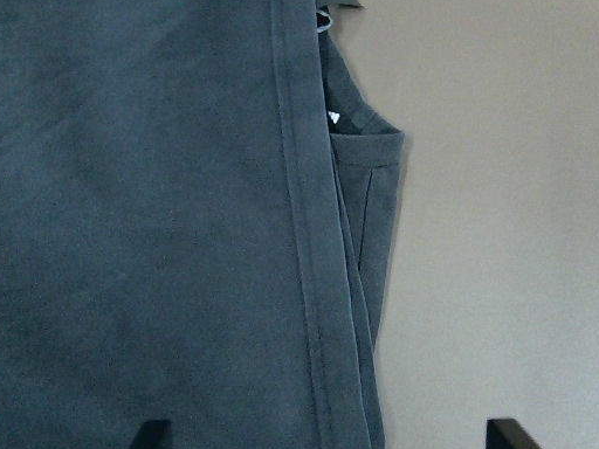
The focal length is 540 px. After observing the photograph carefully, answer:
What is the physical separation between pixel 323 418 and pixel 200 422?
0.171 ft

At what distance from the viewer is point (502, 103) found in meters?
0.31

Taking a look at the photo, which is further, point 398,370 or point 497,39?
point 497,39

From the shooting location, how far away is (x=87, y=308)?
240mm

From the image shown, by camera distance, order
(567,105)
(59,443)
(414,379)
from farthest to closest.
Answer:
(567,105)
(414,379)
(59,443)

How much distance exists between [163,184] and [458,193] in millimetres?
150

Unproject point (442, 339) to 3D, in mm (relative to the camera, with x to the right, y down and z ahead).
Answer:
(67, 54, 255)

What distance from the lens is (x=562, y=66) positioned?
1.049 feet

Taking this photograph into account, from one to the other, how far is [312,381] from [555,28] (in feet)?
0.84

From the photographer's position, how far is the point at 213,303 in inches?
9.59

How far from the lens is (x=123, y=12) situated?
282 mm

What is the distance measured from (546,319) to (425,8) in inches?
7.53

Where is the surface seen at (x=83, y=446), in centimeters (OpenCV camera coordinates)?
(-9.0, 9.3, 22.3)

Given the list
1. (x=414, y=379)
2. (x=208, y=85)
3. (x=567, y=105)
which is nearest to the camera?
(x=414, y=379)

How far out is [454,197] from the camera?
0.28 metres

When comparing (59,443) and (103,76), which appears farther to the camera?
(103,76)

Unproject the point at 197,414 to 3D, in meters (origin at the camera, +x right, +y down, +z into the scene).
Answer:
(-0.043, 0.081, 0.227)

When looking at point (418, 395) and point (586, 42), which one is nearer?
point (418, 395)

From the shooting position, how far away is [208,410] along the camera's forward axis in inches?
8.97

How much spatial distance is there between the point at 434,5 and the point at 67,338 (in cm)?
27.5

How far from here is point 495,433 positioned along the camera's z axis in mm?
133

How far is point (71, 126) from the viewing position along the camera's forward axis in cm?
26.2

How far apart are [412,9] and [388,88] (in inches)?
2.35
